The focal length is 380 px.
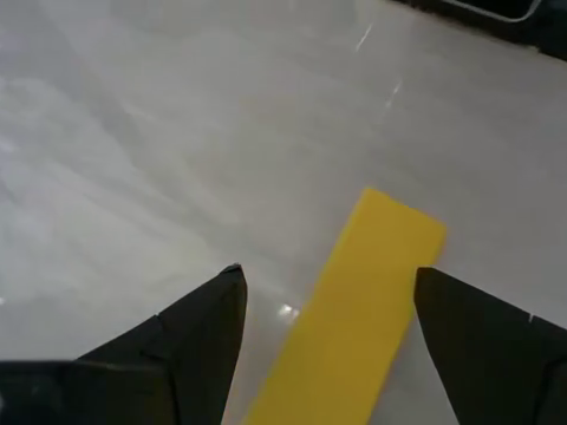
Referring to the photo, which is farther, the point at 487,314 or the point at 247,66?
the point at 247,66

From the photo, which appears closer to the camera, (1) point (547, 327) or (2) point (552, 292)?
(1) point (547, 327)

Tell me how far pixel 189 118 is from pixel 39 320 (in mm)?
100

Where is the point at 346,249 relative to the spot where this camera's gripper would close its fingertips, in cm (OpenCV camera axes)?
(0.8, -0.7, 2.5)

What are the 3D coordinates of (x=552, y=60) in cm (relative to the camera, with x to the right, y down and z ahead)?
(13.0, -7.4, 17.9)

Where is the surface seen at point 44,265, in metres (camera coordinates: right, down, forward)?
(-0.093, 0.020, 0.151)

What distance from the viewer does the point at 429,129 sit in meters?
0.168

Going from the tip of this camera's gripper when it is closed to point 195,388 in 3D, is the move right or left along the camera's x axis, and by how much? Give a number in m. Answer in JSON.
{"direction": "left", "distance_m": 0.030}

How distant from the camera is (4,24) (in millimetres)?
202

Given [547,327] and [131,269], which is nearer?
[547,327]

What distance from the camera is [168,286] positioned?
147 millimetres

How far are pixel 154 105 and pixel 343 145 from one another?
0.088 meters

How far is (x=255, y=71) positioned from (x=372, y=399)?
147 mm

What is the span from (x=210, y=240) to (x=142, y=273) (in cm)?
2.9

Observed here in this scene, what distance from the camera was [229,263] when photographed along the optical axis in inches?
5.89

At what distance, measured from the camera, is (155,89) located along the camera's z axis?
180mm

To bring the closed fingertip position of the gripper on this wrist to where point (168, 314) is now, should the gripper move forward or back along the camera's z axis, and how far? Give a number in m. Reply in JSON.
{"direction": "back", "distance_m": 0.034}

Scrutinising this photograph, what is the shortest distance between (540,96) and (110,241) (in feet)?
0.653

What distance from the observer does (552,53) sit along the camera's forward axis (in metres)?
0.179

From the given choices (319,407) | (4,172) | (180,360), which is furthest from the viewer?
(4,172)

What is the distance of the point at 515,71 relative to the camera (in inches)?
7.00

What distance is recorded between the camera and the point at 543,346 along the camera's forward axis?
0.201 ft

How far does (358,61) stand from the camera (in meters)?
0.184

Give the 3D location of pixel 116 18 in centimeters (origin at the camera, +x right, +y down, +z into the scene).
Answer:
(-8.6, -10.0, 20.0)

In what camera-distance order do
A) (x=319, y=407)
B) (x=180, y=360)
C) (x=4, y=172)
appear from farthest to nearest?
(x=4, y=172) → (x=319, y=407) → (x=180, y=360)

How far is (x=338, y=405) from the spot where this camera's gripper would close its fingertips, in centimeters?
3.9

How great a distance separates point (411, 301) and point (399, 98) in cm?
9.7
